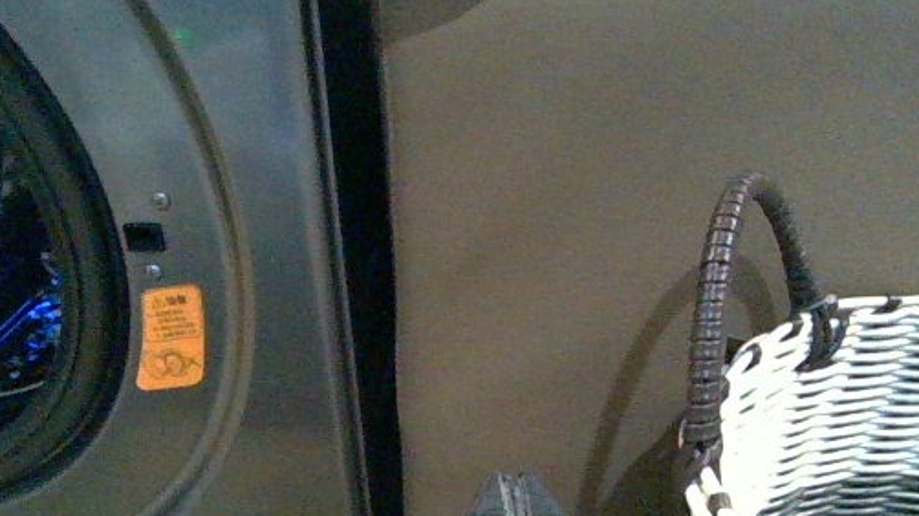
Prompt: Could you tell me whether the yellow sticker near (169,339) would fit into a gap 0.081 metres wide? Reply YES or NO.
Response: YES.

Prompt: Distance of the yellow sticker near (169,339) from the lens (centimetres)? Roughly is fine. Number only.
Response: 38

